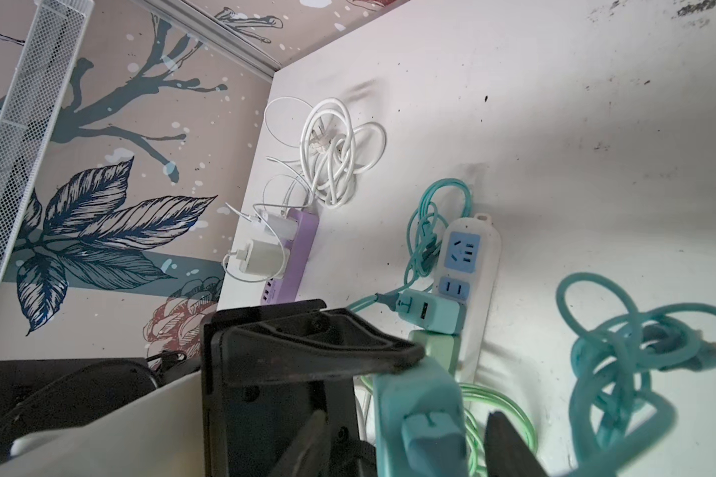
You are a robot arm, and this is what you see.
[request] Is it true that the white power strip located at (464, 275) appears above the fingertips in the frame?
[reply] yes
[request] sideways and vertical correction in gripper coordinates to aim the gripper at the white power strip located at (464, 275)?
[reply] 5.5 centimeters to the right and 8.2 centimeters down
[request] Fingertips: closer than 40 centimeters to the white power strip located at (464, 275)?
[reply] yes
